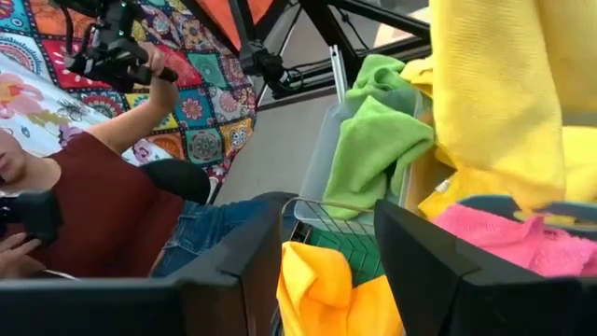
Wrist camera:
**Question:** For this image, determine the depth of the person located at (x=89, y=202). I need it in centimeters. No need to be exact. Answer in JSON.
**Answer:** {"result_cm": 66}

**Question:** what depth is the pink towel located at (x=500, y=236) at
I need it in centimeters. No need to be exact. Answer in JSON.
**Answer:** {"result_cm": 27}

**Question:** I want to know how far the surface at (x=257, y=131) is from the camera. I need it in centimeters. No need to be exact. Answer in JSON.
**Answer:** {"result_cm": 260}

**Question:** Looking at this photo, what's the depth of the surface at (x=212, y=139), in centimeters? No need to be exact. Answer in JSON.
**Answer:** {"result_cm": 248}

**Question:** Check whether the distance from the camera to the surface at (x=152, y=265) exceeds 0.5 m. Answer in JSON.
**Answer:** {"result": true}

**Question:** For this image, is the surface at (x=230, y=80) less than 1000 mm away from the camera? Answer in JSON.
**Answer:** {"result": false}

